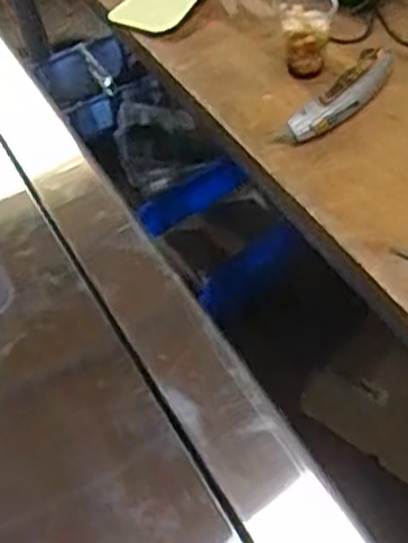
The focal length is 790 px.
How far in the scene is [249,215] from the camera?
4.554 feet

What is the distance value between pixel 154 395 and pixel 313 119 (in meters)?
0.308

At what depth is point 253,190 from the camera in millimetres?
1394

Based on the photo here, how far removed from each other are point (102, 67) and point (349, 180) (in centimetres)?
115.5

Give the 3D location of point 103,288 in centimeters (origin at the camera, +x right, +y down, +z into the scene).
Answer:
(-8.8, 1.4, 71.1)

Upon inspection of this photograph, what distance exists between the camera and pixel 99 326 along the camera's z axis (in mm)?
679

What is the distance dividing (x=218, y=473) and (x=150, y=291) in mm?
172

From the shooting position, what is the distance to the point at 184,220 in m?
1.372

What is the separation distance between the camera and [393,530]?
3.674ft

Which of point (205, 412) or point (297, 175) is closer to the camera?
point (205, 412)

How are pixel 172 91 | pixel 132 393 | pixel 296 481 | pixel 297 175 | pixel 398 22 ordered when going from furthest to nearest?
pixel 172 91
pixel 398 22
pixel 297 175
pixel 132 393
pixel 296 481

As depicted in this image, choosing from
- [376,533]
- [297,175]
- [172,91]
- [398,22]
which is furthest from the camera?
[172,91]

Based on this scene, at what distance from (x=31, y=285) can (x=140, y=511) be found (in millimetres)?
228

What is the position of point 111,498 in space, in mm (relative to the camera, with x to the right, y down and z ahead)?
(-66, 163, 594)

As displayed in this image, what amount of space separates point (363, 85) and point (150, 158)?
2.928 ft

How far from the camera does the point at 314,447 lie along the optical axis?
1165 millimetres

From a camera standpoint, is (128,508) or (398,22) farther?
(398,22)

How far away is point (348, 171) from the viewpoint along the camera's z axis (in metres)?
0.710

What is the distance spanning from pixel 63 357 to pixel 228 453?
166 millimetres

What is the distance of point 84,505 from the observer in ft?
1.941

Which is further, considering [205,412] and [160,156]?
[160,156]

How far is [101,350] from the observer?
26.28 inches

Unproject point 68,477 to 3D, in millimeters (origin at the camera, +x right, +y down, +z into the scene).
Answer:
(-98, 150, 604)
